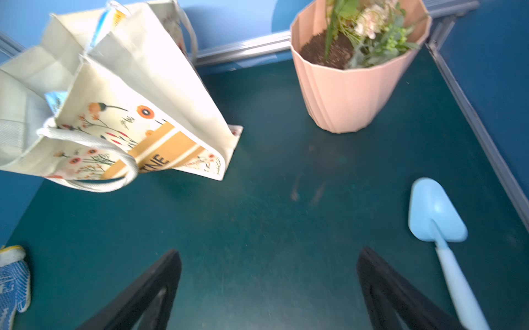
Determine how far the end effector tips are from the pale blue trowel at <434, 217>. Round it. Don't use digits.
thirty-four centimetres
How should I move — left/right, up/down — so the gripper aims at the ribbed peach flowerpot at <351, 94>? Round it. Don't use digits.
thirteen centimetres to the right / four centimetres up
In this wrist-cam shot, is the bag at <149, 80> on the left or the right side of the fingers?
left
In the wrist image, what vertical offset does the bag at <149, 80> have from the end effector's pointing axis? Round it. Don't use digits.
six centimetres up
